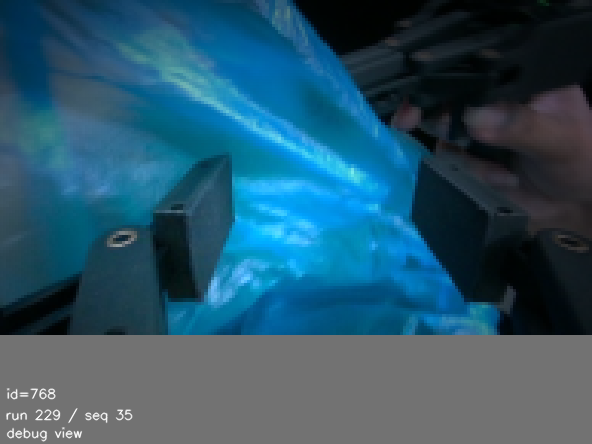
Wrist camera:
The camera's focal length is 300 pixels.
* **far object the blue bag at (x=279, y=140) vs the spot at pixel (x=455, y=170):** the blue bag at (x=279, y=140)
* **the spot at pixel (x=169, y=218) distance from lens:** 7 cm
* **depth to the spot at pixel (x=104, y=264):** 6 cm
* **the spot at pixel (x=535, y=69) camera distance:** 12 cm
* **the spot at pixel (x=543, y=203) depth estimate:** 18 cm
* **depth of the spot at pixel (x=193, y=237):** 7 cm
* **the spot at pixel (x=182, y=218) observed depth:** 7 cm
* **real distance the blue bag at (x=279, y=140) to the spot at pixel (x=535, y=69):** 10 cm
